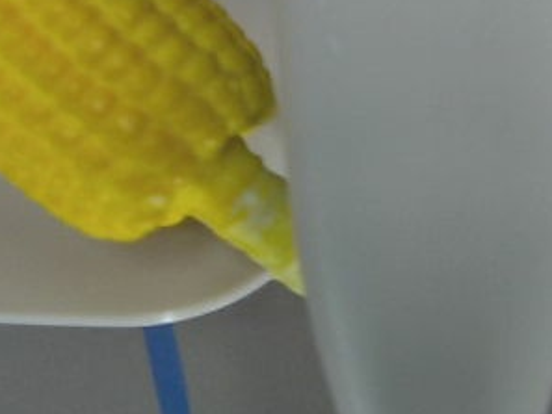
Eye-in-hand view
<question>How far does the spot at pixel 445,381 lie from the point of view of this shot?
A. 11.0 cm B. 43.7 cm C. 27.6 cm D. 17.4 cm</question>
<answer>A</answer>
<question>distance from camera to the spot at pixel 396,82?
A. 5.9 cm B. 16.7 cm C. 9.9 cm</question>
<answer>C</answer>
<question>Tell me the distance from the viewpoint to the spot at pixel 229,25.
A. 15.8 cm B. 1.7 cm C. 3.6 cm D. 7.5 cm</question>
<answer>A</answer>
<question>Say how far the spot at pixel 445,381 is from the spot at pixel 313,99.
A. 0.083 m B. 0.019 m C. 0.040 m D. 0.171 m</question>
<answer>C</answer>
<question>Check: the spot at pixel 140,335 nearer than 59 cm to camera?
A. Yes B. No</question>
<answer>A</answer>
